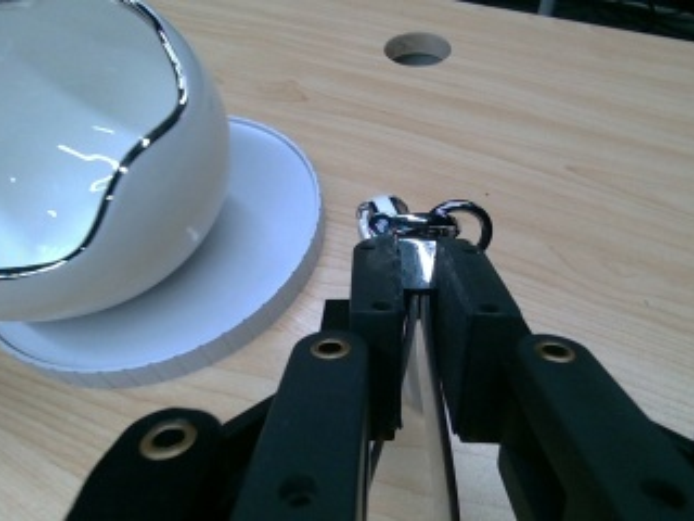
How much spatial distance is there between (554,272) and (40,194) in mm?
206

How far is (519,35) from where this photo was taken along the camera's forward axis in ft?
1.14

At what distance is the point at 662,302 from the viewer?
201 mm

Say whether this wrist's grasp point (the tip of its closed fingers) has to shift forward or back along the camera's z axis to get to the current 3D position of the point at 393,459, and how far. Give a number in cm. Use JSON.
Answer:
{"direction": "forward", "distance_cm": 6.2}

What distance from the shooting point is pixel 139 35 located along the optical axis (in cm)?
17.2

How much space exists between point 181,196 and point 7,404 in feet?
0.39

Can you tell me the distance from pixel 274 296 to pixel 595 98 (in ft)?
0.80

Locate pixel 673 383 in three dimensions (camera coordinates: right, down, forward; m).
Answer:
(0.131, 0.049, 0.180)

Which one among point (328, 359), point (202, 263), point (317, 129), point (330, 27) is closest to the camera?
point (328, 359)

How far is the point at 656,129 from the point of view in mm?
272

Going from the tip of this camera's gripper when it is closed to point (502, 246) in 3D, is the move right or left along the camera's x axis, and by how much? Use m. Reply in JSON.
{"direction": "right", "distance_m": 0.061}

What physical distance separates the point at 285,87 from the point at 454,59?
122mm

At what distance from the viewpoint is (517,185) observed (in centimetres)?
25.3

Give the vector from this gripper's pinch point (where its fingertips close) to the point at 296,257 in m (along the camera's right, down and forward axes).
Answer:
(-0.039, -0.008, 0.106)

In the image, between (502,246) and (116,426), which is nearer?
(116,426)

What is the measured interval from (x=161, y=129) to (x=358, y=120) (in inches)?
6.50

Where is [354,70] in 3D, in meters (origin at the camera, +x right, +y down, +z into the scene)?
(0.006, -0.135, 0.336)

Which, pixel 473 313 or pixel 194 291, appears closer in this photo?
pixel 473 313

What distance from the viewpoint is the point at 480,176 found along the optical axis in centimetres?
26.0

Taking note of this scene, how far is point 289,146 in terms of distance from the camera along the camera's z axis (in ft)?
0.88

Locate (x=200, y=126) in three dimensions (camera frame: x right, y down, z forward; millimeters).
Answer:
(-52, -48, 171)

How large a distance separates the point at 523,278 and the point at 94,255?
0.573 ft

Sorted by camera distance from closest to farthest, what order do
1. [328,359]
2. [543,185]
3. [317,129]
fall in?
1. [328,359]
2. [543,185]
3. [317,129]

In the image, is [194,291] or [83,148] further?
[194,291]

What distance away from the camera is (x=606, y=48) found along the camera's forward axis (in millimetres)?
329

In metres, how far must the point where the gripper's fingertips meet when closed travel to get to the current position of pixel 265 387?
0.11

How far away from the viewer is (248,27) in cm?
38.5
